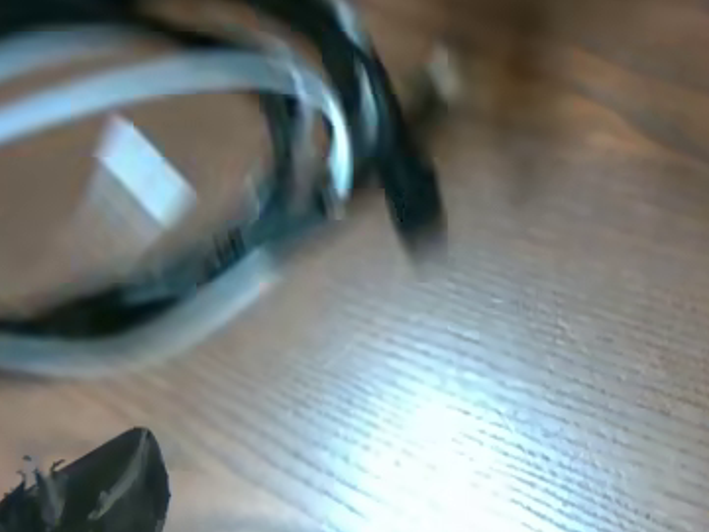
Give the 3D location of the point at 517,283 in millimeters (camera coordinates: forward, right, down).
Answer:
(227, 60, 6)

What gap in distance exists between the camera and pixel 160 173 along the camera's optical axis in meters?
0.30

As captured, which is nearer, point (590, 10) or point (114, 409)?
point (590, 10)

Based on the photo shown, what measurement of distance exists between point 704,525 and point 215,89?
0.835ft

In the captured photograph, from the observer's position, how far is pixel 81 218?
32.2 cm

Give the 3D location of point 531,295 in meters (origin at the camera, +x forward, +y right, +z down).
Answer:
(0.225, 0.064, 0.011)

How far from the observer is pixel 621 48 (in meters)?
0.21

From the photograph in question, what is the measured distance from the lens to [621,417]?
0.21m

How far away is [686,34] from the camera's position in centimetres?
19.8

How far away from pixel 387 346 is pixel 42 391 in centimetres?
19.0

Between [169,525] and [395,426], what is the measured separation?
12.6 cm

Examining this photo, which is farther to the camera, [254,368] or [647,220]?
[254,368]

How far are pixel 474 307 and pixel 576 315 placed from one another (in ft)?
0.12

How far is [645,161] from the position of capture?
0.674ft

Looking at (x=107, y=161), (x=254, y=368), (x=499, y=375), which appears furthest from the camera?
(x=107, y=161)

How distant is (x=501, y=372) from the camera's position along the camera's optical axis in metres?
0.23

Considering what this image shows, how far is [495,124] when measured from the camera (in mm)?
229

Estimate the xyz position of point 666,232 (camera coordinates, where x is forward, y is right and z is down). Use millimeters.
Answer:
(203, 106, -11)

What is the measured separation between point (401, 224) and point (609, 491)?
12.4cm

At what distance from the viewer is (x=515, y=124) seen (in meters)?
0.23

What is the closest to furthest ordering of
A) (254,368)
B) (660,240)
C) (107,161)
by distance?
(660,240)
(254,368)
(107,161)

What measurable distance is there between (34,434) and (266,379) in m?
0.14

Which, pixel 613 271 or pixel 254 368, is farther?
pixel 254 368
